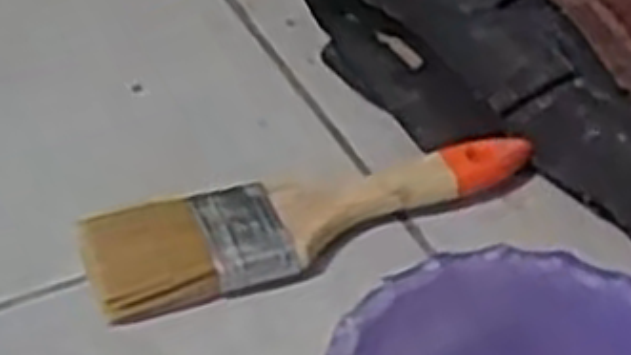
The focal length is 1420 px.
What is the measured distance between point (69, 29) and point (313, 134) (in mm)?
132

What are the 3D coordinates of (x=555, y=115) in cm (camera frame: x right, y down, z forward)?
(10.2, -2.6, 60.1)

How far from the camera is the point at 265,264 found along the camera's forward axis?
54.5 cm

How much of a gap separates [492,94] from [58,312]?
20.5cm

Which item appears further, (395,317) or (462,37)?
(462,37)

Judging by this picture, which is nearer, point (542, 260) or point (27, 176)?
point (542, 260)

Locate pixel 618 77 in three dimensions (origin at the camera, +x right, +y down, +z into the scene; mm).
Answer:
(131, -43, 613)

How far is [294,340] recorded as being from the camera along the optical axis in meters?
0.54

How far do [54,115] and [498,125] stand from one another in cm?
19.2

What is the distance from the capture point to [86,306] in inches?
21.29

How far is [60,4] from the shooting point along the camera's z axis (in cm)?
68.5

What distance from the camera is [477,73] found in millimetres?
610

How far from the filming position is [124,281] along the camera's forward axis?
0.53 metres

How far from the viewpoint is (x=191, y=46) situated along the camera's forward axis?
0.67 meters

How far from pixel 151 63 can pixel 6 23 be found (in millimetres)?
73

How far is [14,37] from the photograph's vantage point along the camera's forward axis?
656 millimetres

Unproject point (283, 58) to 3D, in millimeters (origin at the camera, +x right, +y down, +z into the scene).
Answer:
(-15, -56, 666)

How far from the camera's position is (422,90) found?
61.3 centimetres

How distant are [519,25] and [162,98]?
163 millimetres

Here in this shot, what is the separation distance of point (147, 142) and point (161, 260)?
97 millimetres

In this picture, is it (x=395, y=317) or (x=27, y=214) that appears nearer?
(x=395, y=317)
